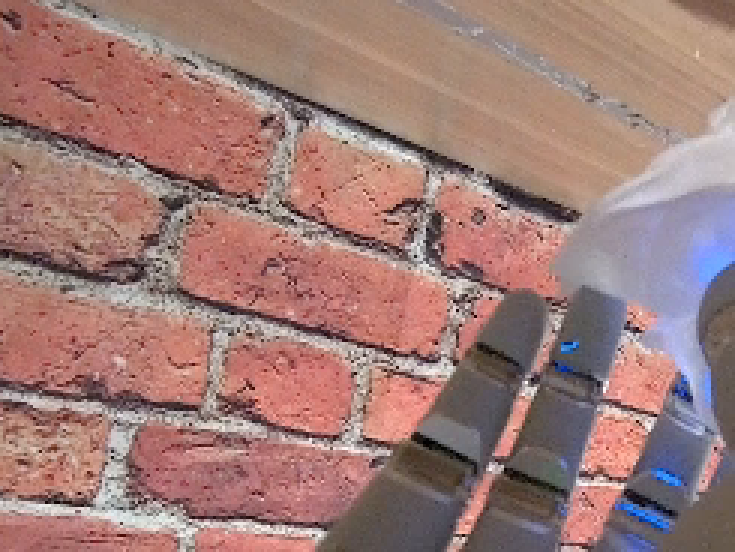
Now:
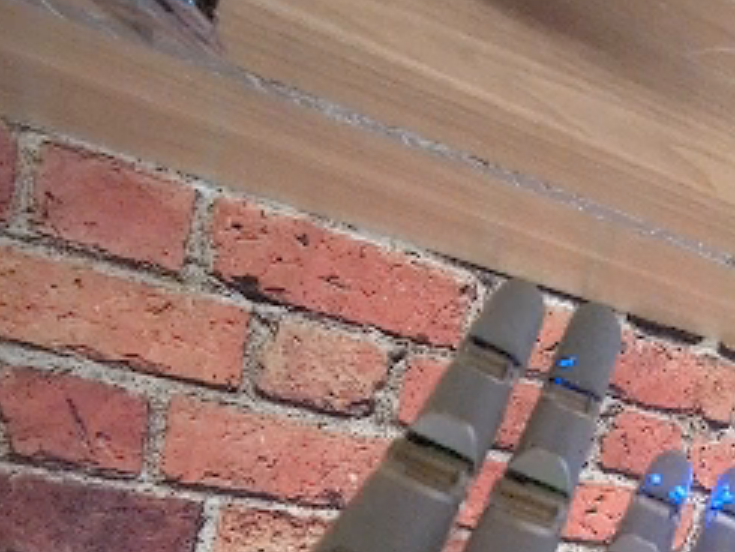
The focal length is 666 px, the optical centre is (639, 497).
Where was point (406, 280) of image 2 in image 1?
[180, 99]
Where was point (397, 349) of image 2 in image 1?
[174, 194]
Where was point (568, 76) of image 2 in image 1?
out of view
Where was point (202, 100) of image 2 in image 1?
out of view
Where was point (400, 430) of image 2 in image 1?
[186, 303]
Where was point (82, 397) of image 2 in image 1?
out of view
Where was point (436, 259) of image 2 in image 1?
[222, 74]
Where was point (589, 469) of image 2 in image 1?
[443, 365]
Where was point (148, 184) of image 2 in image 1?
out of view
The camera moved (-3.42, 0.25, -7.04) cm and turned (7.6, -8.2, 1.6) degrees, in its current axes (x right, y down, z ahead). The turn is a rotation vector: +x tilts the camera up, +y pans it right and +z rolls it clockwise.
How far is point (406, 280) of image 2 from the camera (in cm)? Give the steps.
Same point in image 1: (180, 99)
Lens distortion: small, but non-square pixels can throw off triangulation
Estimated depth ≈ 54.2 cm
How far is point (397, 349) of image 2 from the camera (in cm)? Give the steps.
Same point in image 1: (174, 194)
Lens distortion: small, but non-square pixels can throw off triangulation
Estimated depth ≈ 54.9 cm
